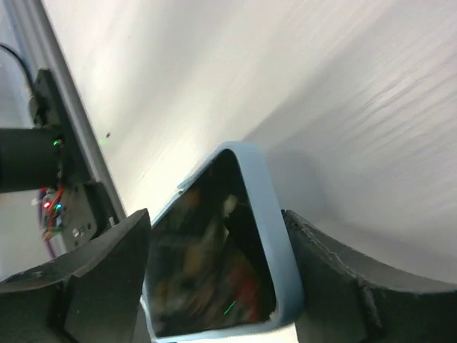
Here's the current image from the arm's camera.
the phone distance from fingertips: 5 cm
